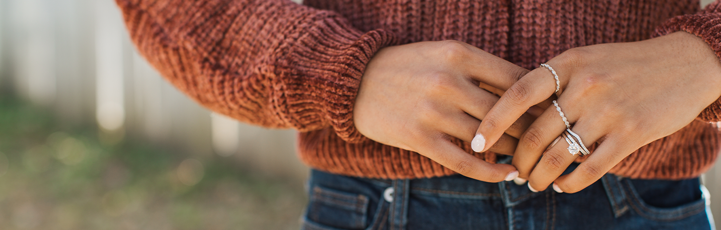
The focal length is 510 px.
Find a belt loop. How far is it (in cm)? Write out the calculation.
Pixel: (615, 194)
Edges: (608, 173), (622, 215)
Size in pixels = √((622 - 608)² + (215 - 173)²) = 44 px
Actual size ≈ 2.9 cm
Distance from the camera = focal length × actual size / size in pixels = 510 × 2.9 / 44 = 33.6 cm
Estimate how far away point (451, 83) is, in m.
0.272
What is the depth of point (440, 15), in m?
0.324
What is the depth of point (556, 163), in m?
0.272
